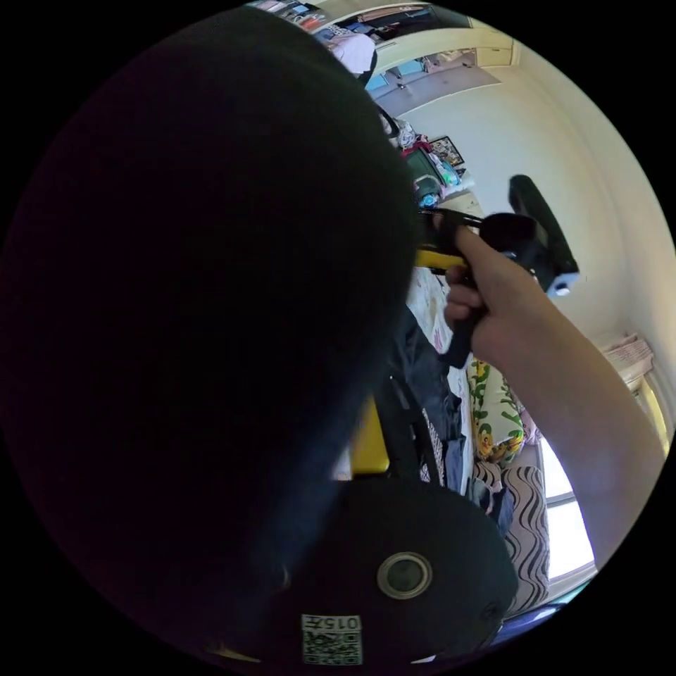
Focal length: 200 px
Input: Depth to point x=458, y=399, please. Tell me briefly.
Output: The camera sees point x=458, y=399 at a depth of 65.4 cm.
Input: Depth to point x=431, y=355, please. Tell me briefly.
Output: The camera sees point x=431, y=355 at a depth of 52.3 cm.
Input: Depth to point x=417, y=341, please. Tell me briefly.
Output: The camera sees point x=417, y=341 at a depth of 45.4 cm.
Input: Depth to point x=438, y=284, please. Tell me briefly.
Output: The camera sees point x=438, y=284 at a depth of 123.0 cm.
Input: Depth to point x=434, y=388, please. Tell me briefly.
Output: The camera sees point x=434, y=388 at a depth of 49.1 cm.
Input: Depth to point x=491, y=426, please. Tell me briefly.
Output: The camera sees point x=491, y=426 at a depth of 104.1 cm.
